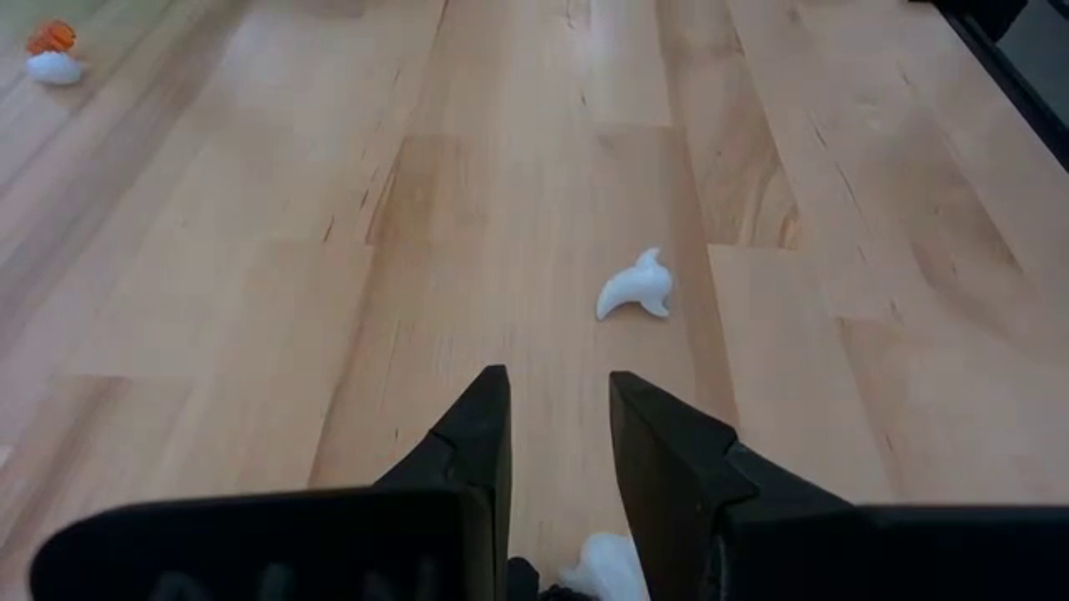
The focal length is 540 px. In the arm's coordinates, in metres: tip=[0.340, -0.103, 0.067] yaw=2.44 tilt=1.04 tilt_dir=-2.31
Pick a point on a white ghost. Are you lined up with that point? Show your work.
White ghost: at (605, 573)
Where the gripper would land if lowered vertically: (555, 514)
Offset right in the image ≈ 0.013 m
Offset up in the image ≈ -0.018 m
Image right, in the arm's axes = (cos(yaw), sin(yaw)) = (cos(2.44), sin(2.44)) = (-0.764, 0.645)
Image up, in the arm's axes = (-sin(yaw), cos(yaw)) = (-0.645, -0.764)
Move = offset right × image right + offset up × image up = 0.013 × (-0.764, 0.645) + (-0.018) × (-0.645, -0.764) = (0.002, 0.022) m
Target = tip + move = (0.340, -0.103) + (0.002, 0.022) = (0.342, -0.081) m
Length of the move = √(0.002² + 0.022²) = 0.022 m
Lined up (within 0.02 m)? 0.022 ≥ 0.02, so no
